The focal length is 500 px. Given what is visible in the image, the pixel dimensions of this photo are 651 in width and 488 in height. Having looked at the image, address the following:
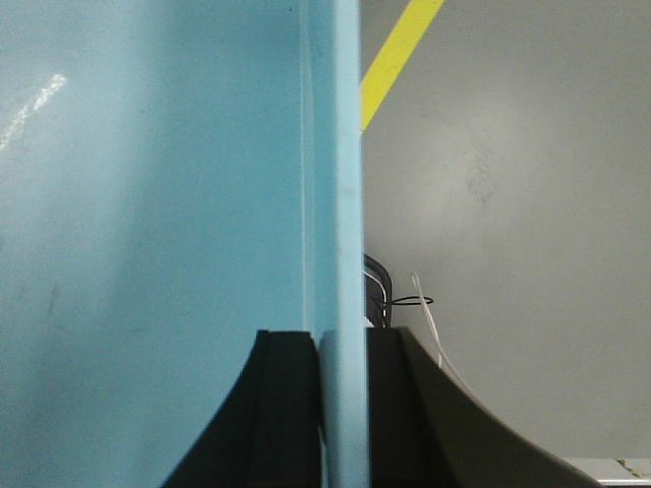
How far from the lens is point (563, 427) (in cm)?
109.7

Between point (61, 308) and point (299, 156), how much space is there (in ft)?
0.35

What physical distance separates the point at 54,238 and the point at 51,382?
0.06 metres

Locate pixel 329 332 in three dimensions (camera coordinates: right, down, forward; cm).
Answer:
(0.1, 2.3, 11.1)

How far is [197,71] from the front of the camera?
0.18m

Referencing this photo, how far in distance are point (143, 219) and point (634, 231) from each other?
1.25m

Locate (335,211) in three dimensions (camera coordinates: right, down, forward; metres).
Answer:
(0.002, -0.003, 0.115)

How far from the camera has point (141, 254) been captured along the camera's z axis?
0.18 metres

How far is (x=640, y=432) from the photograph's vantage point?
117.2cm

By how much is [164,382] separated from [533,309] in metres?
1.00

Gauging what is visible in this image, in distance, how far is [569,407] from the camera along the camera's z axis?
3.616 ft

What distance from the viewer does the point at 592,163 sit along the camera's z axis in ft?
3.55

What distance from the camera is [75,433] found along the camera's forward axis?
182mm

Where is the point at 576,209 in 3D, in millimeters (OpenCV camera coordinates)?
(516, -35, 1042)

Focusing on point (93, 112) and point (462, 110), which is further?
point (462, 110)

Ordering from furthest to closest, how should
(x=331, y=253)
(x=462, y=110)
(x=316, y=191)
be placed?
(x=462, y=110) → (x=316, y=191) → (x=331, y=253)

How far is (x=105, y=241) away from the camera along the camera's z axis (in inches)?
6.98

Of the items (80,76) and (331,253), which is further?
(80,76)

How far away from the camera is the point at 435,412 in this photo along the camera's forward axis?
3.22 inches

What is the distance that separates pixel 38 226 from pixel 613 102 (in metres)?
1.23

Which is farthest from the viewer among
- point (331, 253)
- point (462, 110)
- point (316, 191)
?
point (462, 110)

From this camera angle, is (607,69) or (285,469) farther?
(607,69)

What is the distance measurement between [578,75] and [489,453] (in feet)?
3.91
